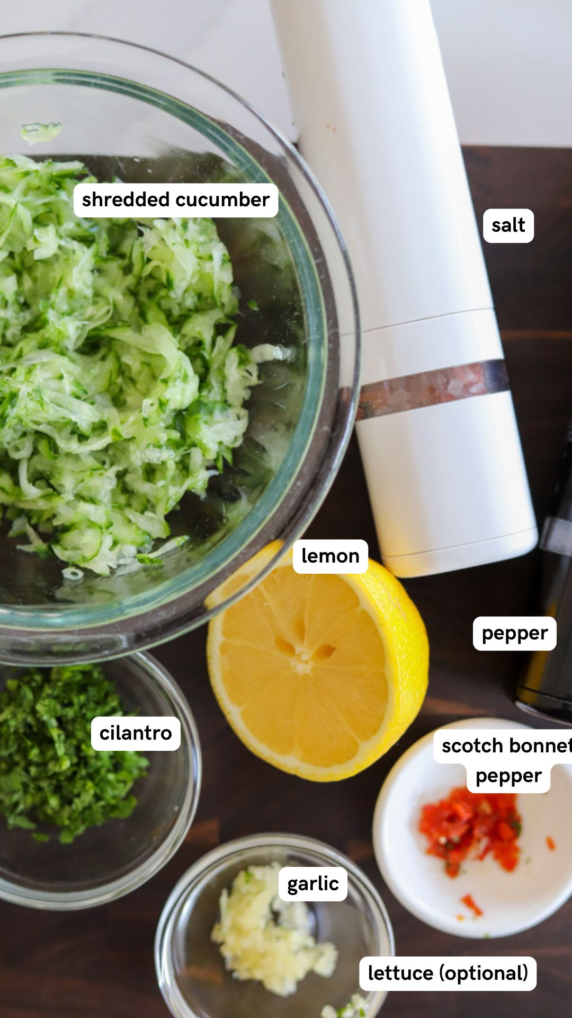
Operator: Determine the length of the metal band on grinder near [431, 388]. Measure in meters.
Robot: Approximately 0.044 m
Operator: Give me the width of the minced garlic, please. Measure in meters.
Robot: Approximately 0.034 m
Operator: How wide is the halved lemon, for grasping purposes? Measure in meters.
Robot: Approximately 0.069 m
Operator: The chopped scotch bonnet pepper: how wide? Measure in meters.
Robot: Approximately 0.034 m
